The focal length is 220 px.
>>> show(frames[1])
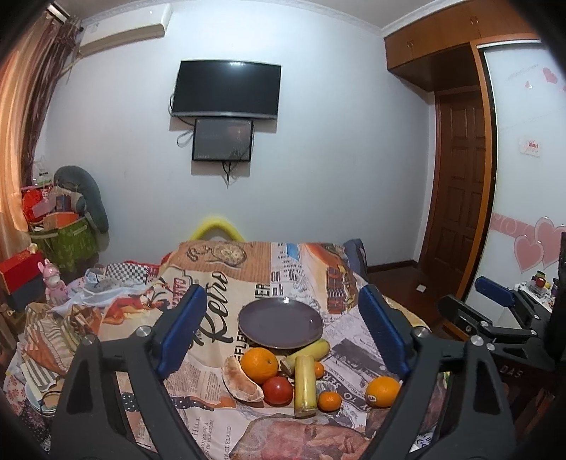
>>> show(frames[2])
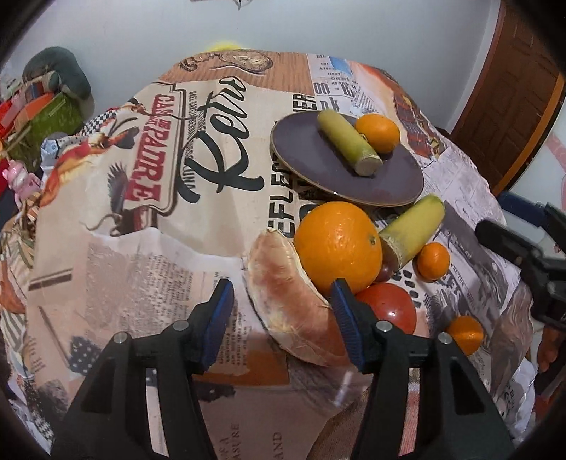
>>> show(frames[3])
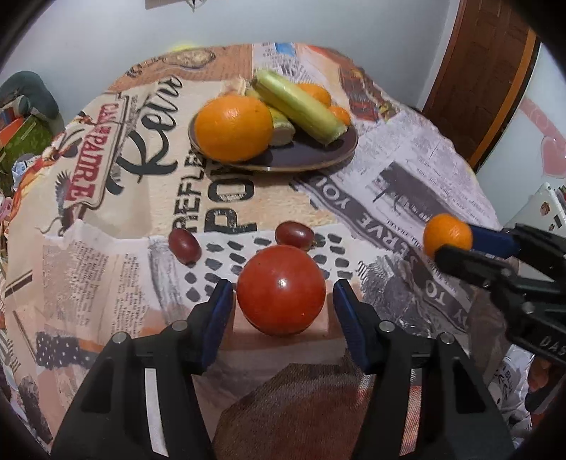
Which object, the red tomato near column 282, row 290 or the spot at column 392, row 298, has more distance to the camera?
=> the spot at column 392, row 298
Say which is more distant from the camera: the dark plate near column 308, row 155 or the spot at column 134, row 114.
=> the spot at column 134, row 114
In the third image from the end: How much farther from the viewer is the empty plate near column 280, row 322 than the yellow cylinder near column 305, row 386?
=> about 20.6 cm
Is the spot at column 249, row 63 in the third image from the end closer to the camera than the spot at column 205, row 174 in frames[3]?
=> no
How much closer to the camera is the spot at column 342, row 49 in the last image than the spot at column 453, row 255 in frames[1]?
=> 57.8 cm
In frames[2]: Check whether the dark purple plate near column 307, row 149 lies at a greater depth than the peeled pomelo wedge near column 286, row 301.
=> yes
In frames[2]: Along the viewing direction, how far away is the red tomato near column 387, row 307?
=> about 11.4 cm
